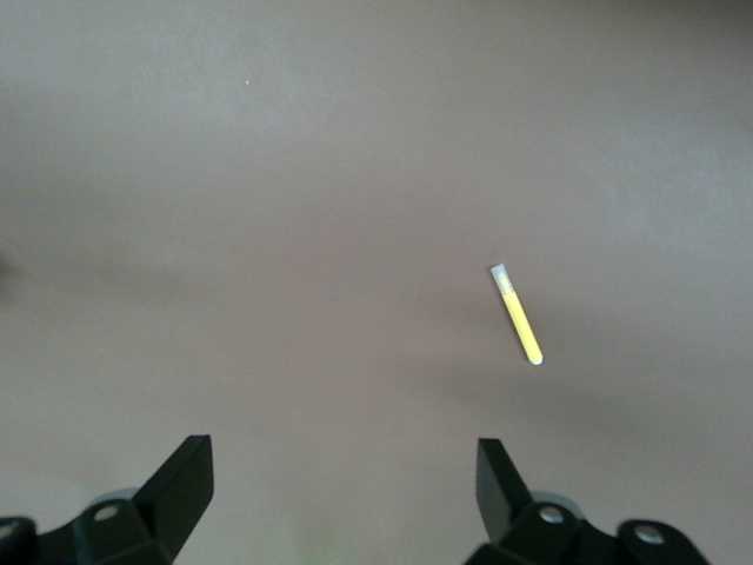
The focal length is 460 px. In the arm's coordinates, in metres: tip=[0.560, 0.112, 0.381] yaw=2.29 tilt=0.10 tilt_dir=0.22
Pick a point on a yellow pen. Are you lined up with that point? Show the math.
Yellow pen: pixel (500, 276)
Going straight down, the gripper lands at: (382, 269)
Offset right in the picture ≈ 0.137 m
Offset up in the picture ≈ -0.008 m
Picture right, in the arm's axes = (cos(yaw), sin(yaw)) = (cos(2.29), sin(2.29)) = (-0.659, 0.752)
Picture up, in the arm's axes = (-sin(yaw), cos(yaw)) = (-0.752, -0.659)
Move = offset right × picture right + offset up × picture up = 0.137 × (-0.659, 0.752) + (-0.008) × (-0.752, -0.659) = (-0.084, 0.108) m
Target = tip + move = (0.560, 0.112) + (-0.084, 0.108) = (0.476, 0.220) m
Distance to move = √((-0.084)² + 0.108²) = 0.137 m
Lined up (within 0.02 m)? 0.137 ≥ 0.02, so no
